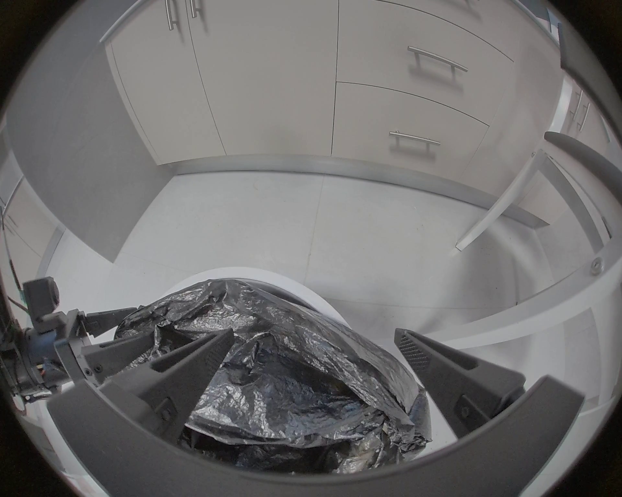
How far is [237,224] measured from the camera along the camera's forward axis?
493mm

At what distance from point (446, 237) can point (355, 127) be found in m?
0.446

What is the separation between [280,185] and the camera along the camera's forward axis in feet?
1.901

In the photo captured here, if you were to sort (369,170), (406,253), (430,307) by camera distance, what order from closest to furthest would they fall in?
(430,307) → (406,253) → (369,170)

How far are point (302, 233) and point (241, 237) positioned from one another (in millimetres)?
178

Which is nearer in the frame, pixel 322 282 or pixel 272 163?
pixel 322 282

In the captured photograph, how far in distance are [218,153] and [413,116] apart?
2.091ft

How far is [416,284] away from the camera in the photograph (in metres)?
0.384

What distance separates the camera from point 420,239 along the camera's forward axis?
45.5cm

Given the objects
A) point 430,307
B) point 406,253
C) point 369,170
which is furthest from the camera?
point 369,170

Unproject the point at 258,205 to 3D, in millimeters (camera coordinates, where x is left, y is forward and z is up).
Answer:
(174, 530, 144)

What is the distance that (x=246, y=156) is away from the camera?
56.2 centimetres

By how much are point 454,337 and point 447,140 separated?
1.749 feet

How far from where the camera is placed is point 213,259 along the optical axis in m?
0.429

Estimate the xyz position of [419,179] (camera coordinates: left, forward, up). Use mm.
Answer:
(-397, 522, 257)

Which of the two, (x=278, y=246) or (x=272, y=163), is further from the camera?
(x=272, y=163)

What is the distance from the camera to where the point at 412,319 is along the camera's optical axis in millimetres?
340

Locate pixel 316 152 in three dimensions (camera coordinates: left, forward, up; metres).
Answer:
(-0.018, 0.482, 0.305)

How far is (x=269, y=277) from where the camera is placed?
0.470 ft

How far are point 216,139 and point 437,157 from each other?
721 millimetres

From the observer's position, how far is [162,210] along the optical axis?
21.49 inches

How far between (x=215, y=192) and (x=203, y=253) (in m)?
0.277

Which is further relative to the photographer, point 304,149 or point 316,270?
point 304,149
